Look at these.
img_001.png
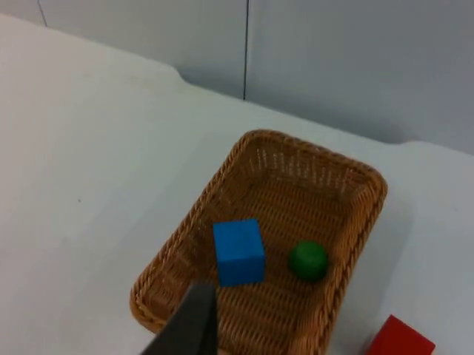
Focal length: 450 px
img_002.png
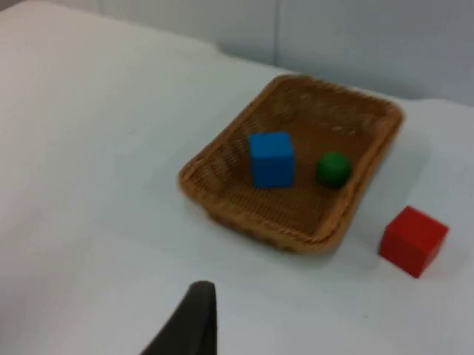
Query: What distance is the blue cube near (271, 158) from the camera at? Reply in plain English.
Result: 20.9 in from the camera.
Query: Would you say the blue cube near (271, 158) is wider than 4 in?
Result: no
